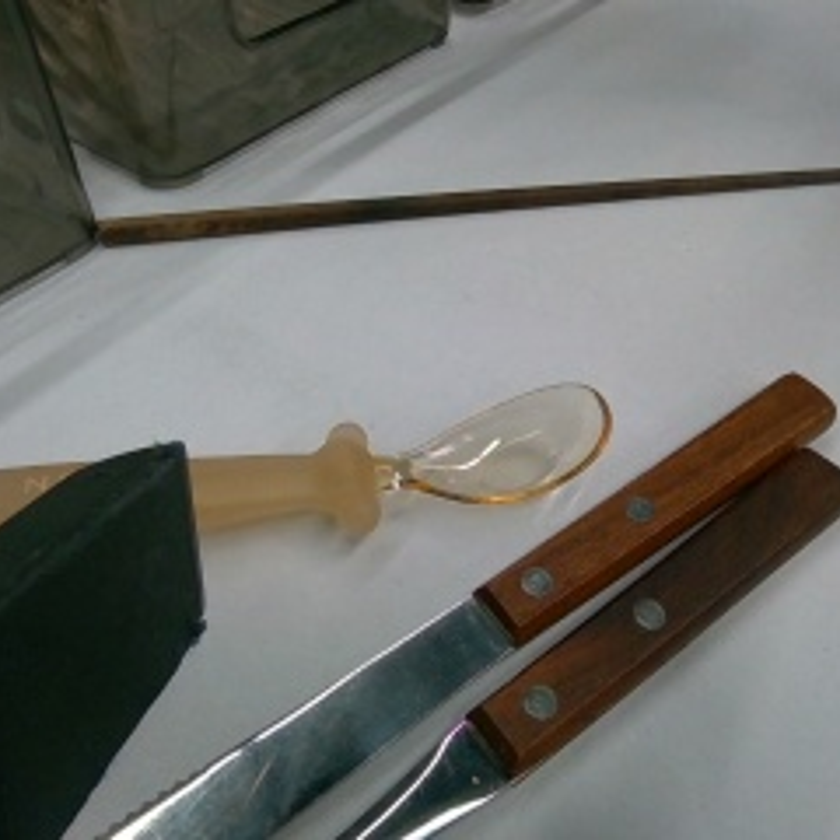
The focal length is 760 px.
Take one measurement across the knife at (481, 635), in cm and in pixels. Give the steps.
Physical span ≈ 1.3 cm
Opposite edges: (460, 603), (499, 661)
Apparent span = √((499 − 460)² + (661 − 603)²) = 70 px
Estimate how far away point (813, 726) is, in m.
0.14
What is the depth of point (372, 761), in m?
0.12
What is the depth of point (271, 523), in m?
0.15
